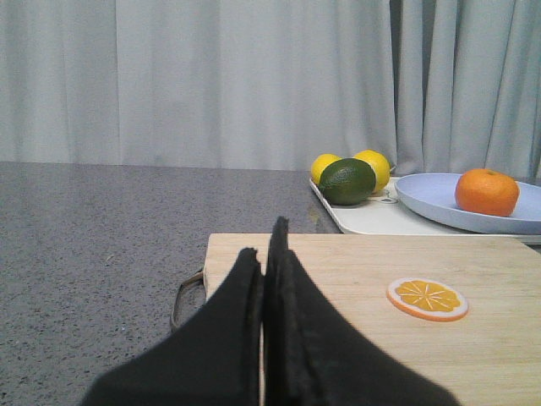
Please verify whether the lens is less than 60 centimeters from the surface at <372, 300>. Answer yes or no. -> Yes
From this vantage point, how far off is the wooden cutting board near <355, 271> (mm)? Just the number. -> 361
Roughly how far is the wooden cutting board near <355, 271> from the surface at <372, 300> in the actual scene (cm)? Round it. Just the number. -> 5
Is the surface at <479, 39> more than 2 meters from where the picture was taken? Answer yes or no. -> No
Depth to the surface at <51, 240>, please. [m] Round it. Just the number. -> 0.44
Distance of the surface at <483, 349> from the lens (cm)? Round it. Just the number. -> 26
